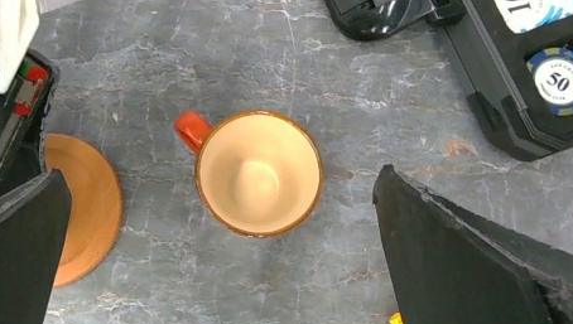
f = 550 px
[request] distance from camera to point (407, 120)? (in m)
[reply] It's roughly 0.350 m from the lens.
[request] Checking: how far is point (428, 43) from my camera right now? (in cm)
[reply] Around 36.4 cm.
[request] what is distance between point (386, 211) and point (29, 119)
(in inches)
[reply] Somewhere around 5.5 in.
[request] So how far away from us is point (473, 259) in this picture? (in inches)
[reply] Maybe 3.8 in.
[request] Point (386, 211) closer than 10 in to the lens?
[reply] Yes
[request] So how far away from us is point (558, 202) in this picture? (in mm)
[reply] Roughly 351 mm.
